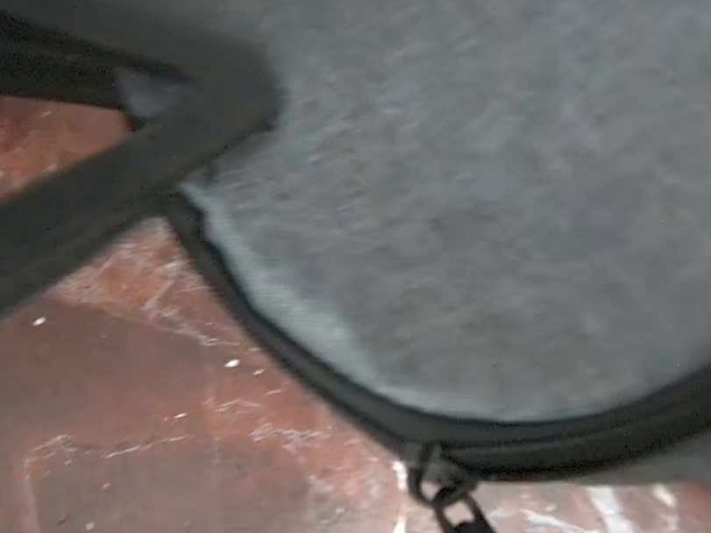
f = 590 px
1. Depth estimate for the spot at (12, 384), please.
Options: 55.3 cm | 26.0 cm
26.0 cm
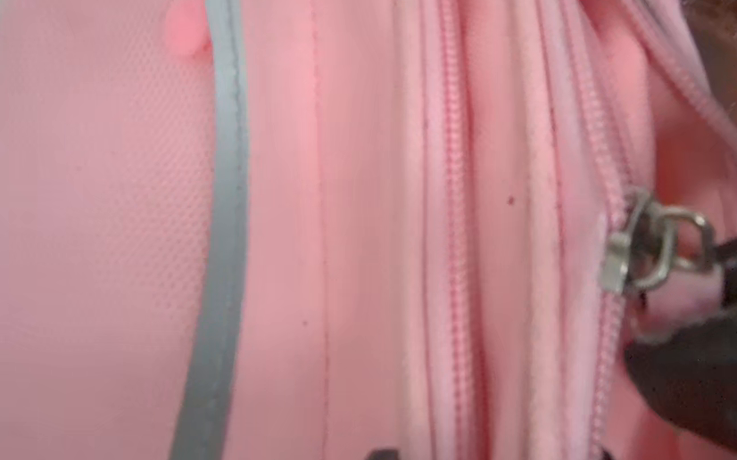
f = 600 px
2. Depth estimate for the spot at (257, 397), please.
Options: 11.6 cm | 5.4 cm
11.6 cm
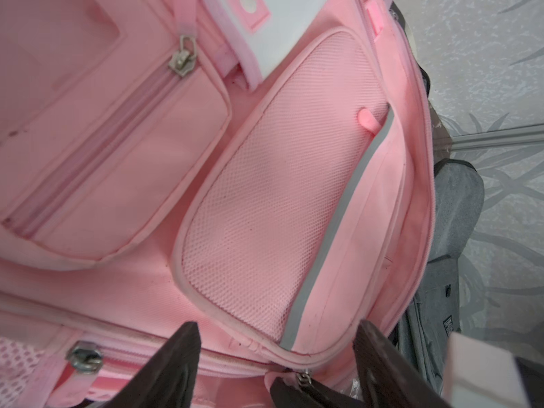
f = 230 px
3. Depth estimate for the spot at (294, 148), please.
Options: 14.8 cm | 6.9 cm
14.8 cm
